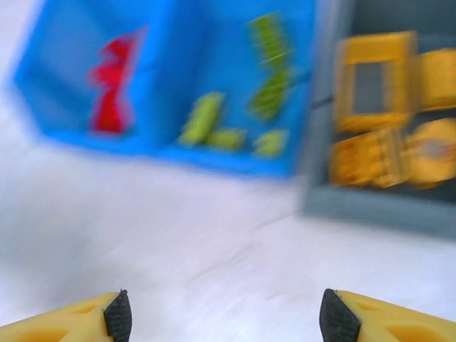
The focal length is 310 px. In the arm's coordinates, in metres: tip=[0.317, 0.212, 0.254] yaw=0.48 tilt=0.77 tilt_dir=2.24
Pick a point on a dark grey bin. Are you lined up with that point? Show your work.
Dark grey bin: pixel (350, 207)
Spot straight below the gripper: (268, 290)
Gap right in the picture ≈ 0.079 m
Gap up in the picture ≈ 0.071 m
Picture right, in the arm's axes = (cos(yaw), sin(yaw)) = (cos(0.48), sin(0.48)) = (0.887, 0.462)
Picture up, in the arm's axes = (-sin(yaw), cos(yaw)) = (-0.462, 0.887)
Move = gap right · picture right + gap up · picture up = 0.079 · (0.887, 0.462) + 0.071 · (-0.462, 0.887) = (0.037, 0.099) m
New position = tip + move = (0.317, 0.212) + (0.037, 0.099) = (0.354, 0.311) m
Length of the move = √(0.037² + 0.099²) = 0.106 m
Lined up (within 0.02 m)? 0.106 ≥ 0.02, so no
